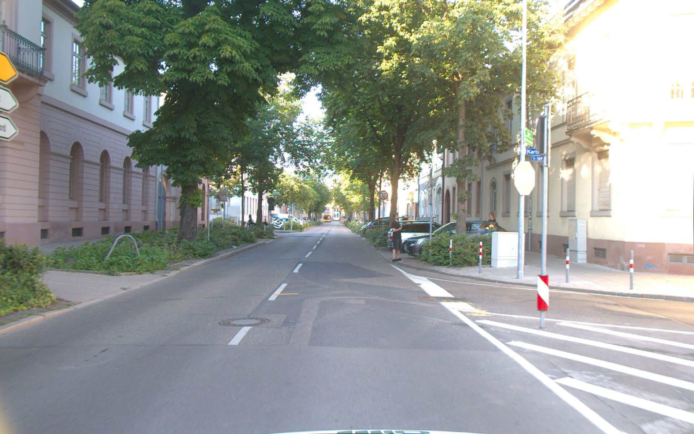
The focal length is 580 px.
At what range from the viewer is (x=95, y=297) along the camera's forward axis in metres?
11.5

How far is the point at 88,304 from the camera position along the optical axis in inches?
424

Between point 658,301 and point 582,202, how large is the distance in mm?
8685

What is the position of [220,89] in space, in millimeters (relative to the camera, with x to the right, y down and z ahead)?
(-4722, -4223, 20790)

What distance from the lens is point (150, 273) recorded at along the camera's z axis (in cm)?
1592

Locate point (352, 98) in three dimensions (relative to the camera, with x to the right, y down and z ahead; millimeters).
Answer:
(-21, -5441, 28960)

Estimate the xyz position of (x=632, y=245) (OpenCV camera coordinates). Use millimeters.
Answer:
(8397, 896, 17489)

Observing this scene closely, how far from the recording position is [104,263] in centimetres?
1551

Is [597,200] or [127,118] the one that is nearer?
[597,200]

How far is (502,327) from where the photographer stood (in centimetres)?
873

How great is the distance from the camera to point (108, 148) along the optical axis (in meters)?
28.9

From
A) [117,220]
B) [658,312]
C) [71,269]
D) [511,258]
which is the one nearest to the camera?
[658,312]

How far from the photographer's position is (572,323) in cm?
921

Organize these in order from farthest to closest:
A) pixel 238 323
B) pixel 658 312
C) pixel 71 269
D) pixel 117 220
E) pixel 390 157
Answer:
pixel 390 157
pixel 117 220
pixel 71 269
pixel 658 312
pixel 238 323

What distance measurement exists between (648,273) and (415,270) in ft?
22.9

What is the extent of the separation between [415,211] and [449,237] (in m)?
45.1

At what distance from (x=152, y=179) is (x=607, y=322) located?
102 ft

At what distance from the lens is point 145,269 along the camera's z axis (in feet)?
52.1

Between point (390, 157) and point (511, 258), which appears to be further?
point (390, 157)

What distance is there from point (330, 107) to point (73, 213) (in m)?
13.1

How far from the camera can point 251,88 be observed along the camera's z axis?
21.2m

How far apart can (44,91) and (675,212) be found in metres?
22.4

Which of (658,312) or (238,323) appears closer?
(238,323)
